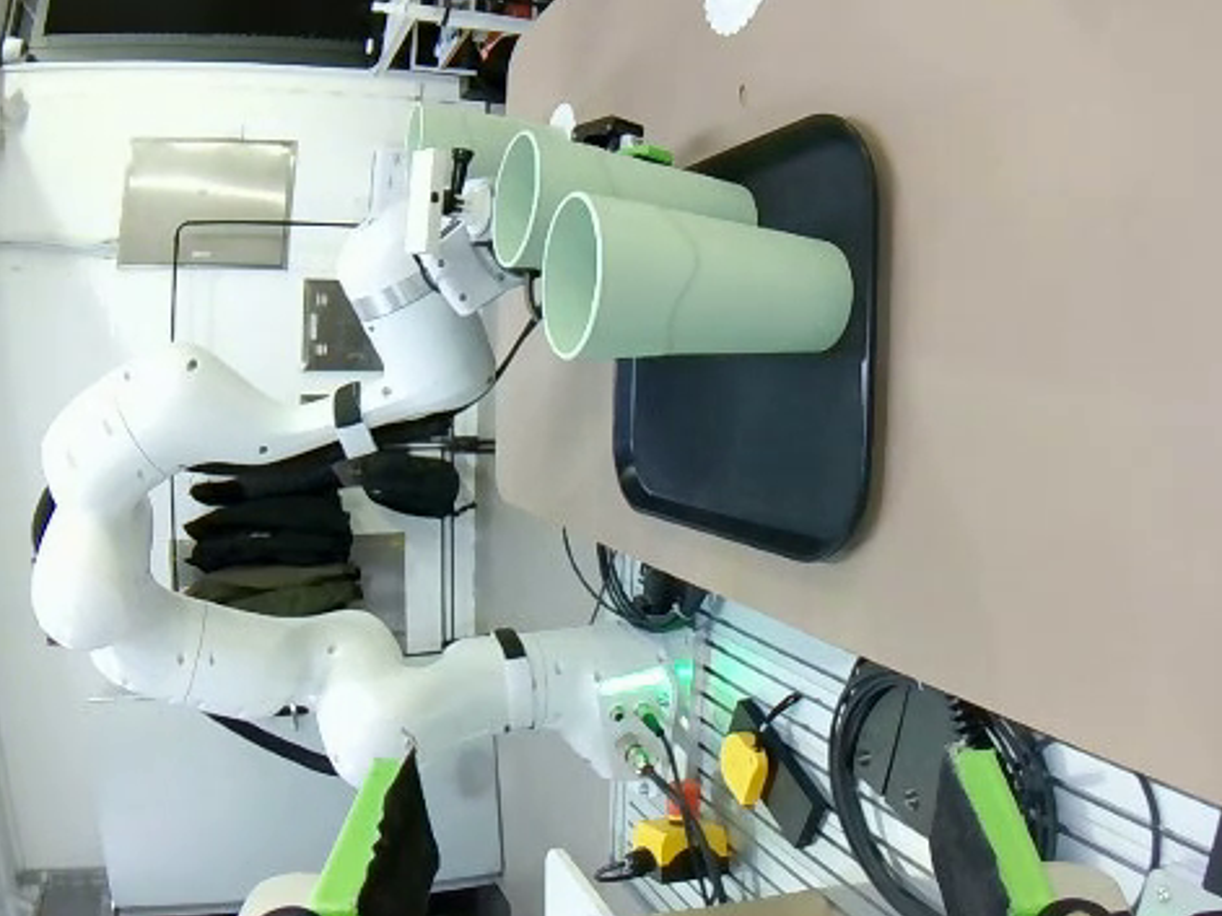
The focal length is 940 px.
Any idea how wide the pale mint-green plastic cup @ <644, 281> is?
roughly 7.3 cm

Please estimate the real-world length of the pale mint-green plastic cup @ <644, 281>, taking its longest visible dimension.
roughly 17.1 cm

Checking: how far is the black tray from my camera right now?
roughly 63.8 cm

